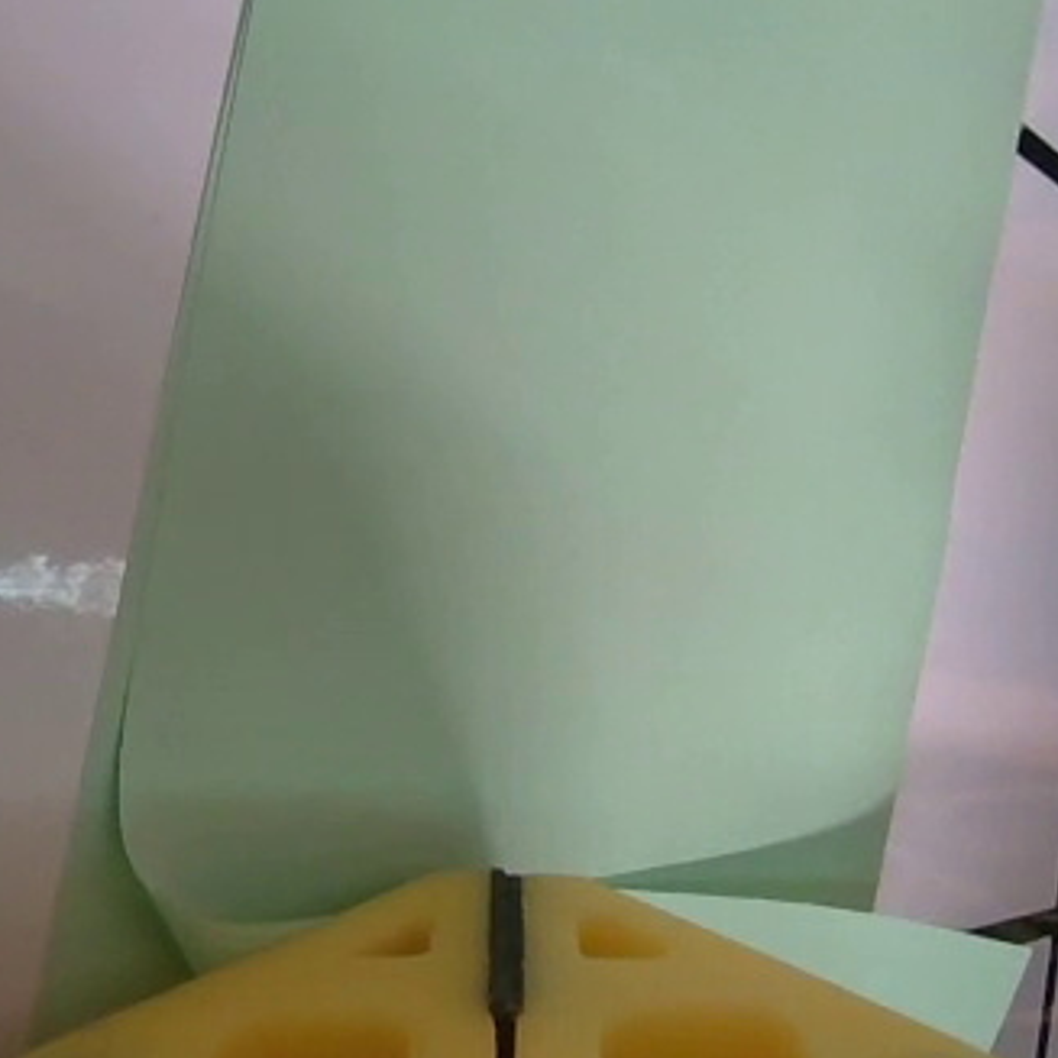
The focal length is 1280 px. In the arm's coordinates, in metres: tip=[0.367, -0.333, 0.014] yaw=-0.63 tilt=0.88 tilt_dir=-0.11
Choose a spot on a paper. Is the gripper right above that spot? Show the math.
Paper: pixel (535, 567)
Going straight down, the gripper lands at: (453, 913)
Offset right in the picture: about 0.008 m
Offset up in the picture: about 0.026 m
Picture right, in the arm's axes = (cos(yaw), sin(yaw)) = (cos(-0.63), sin(-0.63)) = (0.808, -0.589)
Picture up, in the arm's axes = (-sin(yaw), cos(yaw)) = (0.589, 0.808)
Move = offset right * picture right + offset up * picture up = 0.008 * (0.808, -0.589) + 0.026 * (0.589, 0.808) = (0.022, 0.016) m
Target = tip + move = (0.367, -0.333) + (0.022, 0.016) = (0.389, -0.317) m
Length of the move = sqrt(0.022^2 + 0.016^2) = 0.027 m
Lined up (within 0.02 m)? 0.027 >= 0.02, so no
